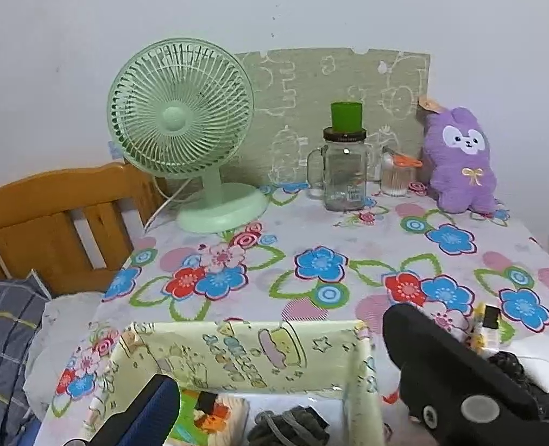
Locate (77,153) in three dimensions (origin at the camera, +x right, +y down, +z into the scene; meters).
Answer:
(-0.472, -0.184, 0.691)

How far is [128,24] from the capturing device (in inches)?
21.79

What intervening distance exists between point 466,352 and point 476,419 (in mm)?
21

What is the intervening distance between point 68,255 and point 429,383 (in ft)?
3.159

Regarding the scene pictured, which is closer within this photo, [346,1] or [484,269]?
[484,269]

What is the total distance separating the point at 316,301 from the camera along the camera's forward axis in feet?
1.276

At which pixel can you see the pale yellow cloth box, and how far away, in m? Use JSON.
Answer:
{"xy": [253, 343], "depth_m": 0.241}

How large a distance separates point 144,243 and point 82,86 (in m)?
0.405

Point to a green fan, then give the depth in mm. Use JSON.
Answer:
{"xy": [182, 120], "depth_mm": 426}

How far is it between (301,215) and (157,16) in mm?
499

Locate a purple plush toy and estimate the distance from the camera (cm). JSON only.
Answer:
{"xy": [462, 158], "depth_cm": 53.0}

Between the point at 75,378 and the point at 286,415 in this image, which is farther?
the point at 75,378

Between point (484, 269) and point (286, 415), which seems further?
point (484, 269)

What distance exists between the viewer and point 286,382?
255mm

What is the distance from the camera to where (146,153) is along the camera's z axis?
460 mm

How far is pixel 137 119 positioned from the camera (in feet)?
1.411

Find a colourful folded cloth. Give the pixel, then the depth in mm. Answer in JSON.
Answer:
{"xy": [215, 419], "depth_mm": 232}

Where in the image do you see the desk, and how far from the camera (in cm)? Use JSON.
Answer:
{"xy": [345, 240], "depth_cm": 49.8}

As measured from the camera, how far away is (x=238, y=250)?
50.5 cm

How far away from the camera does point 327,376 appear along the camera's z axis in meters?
0.249

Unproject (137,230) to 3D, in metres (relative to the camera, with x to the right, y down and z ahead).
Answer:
(-0.341, 0.008, 0.781)

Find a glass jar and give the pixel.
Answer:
(344, 169)

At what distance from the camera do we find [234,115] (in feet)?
1.475
